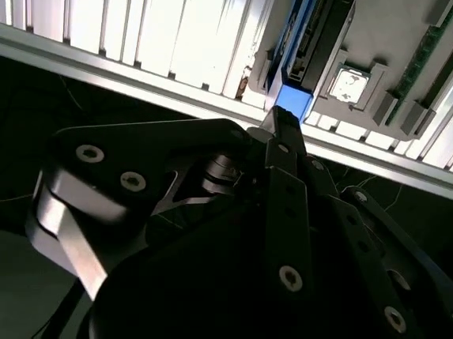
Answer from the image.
The true width of the square silver processor chip is 3.5 centimeters.
The range from the camera to the square silver processor chip is 33.1 centimeters.
